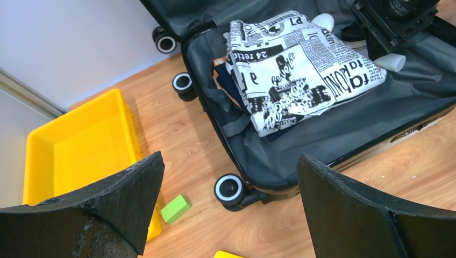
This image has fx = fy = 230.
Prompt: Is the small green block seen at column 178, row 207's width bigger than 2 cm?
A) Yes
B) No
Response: A

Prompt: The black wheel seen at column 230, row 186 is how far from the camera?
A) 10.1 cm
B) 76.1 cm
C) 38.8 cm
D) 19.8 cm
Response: C

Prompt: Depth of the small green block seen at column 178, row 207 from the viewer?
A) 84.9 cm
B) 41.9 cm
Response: B

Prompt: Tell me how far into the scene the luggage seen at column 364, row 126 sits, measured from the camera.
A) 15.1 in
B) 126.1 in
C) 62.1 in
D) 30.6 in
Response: A

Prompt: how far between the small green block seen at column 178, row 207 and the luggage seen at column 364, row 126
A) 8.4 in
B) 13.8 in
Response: B

